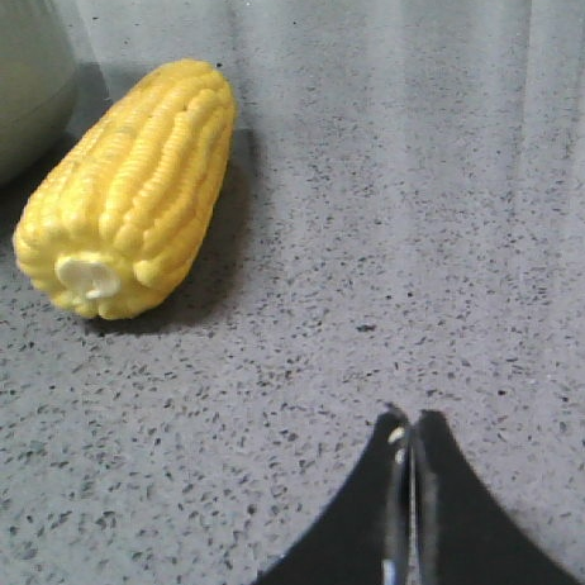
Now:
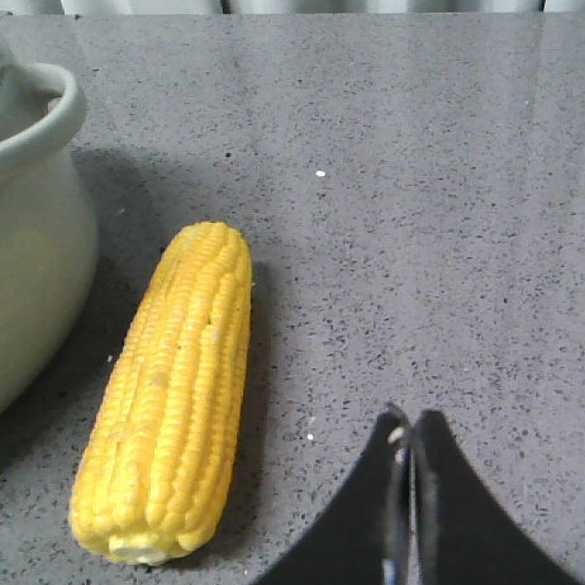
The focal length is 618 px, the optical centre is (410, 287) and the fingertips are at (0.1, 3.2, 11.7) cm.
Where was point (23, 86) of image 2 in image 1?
out of view
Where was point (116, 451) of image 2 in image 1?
[72, 170]
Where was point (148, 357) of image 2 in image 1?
[117, 120]
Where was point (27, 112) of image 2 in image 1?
out of view
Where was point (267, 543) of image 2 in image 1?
[237, 315]
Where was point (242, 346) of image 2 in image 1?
[219, 149]
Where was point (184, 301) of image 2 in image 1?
[160, 92]
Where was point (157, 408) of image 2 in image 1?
[122, 147]
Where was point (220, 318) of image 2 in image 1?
[198, 111]
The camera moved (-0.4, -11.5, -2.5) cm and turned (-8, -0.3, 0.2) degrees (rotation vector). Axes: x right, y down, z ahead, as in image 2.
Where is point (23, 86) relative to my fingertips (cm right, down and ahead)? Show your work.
Match in image 1: out of view, so can't triangulate
Depth ≈ 23.8 cm
Right of the camera ≈ -14.7 cm
Down from the camera ≈ -7.6 cm
From the fingertips = (right, down, depth) - fingertips = (-14.7, -7.6, 23.8) - (0.1, 3.2, 11.7) = (-14.8, -10.8, 12.1) cm
Would the fingertips close on that exact spot? no
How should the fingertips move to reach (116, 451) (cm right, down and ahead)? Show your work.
Match in image 1: (72, 170)
Lens distortion: small
Without the rotation = (72, 170) rotated by (8, 0.3, -0.2) degrees = (63, 79)
Disparity in y = 79 - 451 = -372 px
Pixels from centre = 79 - 287 = -208 px
Depth = (focal length * move down - pixels from centre * move ahead) / disparity = (618 * (-11.5) - (-208) * (-2.5)) / (-372) = (-7107 - 520) / (-372) = -7627 / (-372) = 20.5 cm
Right of the camera ≈ -9.6 cm
Down from the camera ≈ 5.4 cm
From the fingertips = (right, down, depth) - fingertips = (-9.6, 5.4, 20.5) - (0.1, 3.2, 11.7) = (-9.7, 2.2, 8.8) cm
Would the fingertips close on that exact spot? no
